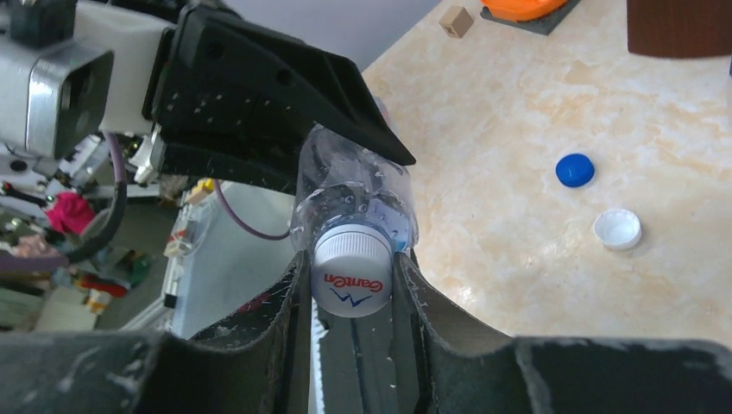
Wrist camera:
How far off are the gripper fingertips from the printed white cap located at column 350, row 274 in cm? 1.8
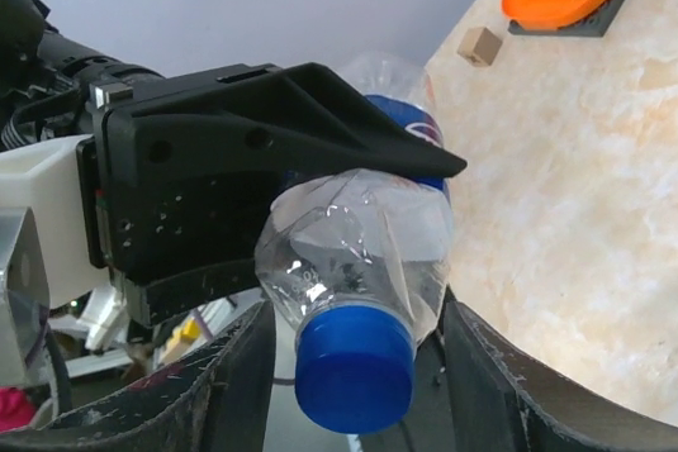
How far off are the gripper fingertips from the blue cap in cm? 2.2
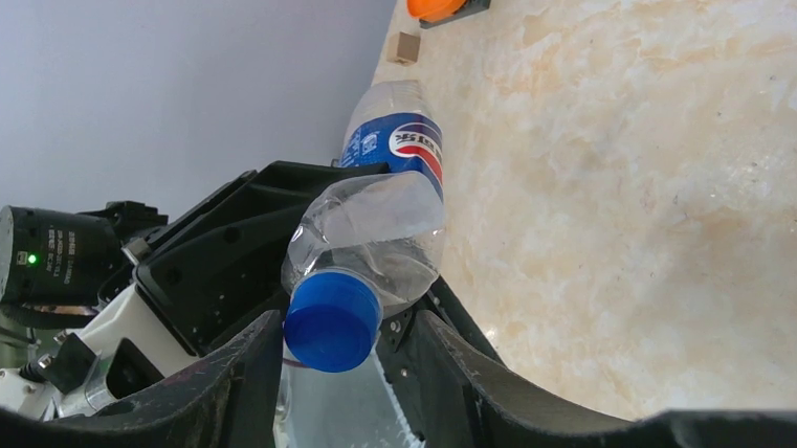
How far off are the gripper fingertips from the cap in cm? 2.0
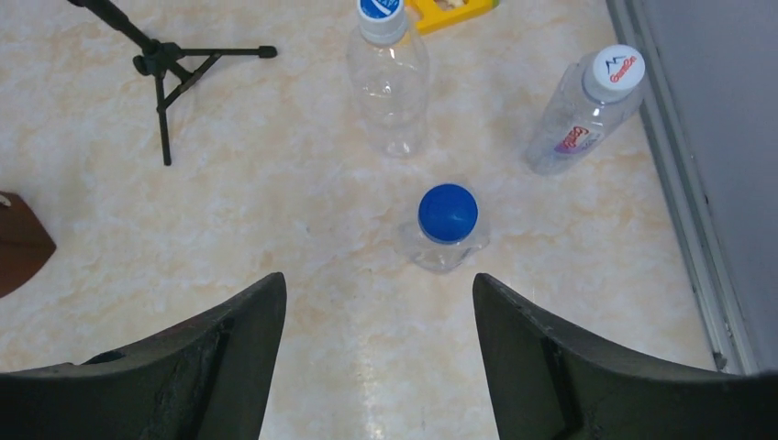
How far off are the gripper fingertips from the white cap located at column 615, row 71 in cm? 21.2
